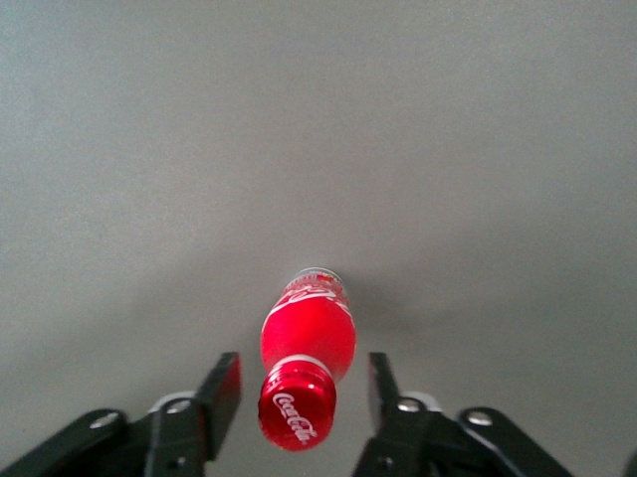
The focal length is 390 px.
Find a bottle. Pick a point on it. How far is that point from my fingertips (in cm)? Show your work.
Where the fingertips would meet: at (298, 370), depth ~ 15.5 cm
Bottle: at (309, 333), depth ~ 16.9 cm
Forward = object depth - fingertip depth = 16.9 - 15.5 = 1.4 cm
Right of the fingertips ~ 0.4 cm
Down from the fingertips ~ -1.2 cm
Distance = sqrt(forward**2 + right**2 + down**2) = sqrt(1.4**2 + 0.4**2 + (-1.2)**2) = 1.9 cm
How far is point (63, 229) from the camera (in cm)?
31.3
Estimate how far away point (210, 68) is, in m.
0.30
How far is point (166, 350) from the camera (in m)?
0.32
